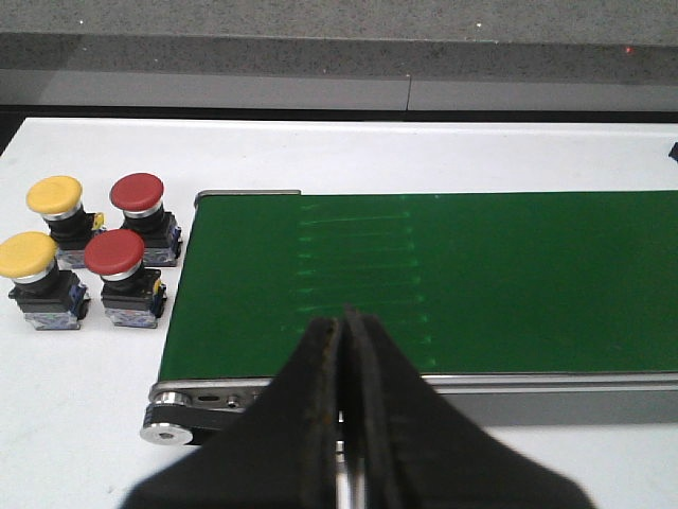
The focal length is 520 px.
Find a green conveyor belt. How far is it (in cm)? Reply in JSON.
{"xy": [523, 281], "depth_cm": 34.0}
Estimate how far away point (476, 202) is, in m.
0.390
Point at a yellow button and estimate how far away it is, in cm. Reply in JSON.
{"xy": [27, 253], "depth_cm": 34.0}
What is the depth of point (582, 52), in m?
0.506
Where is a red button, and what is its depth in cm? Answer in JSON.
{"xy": [138, 191], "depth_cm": 38.3}
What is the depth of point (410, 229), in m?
0.371
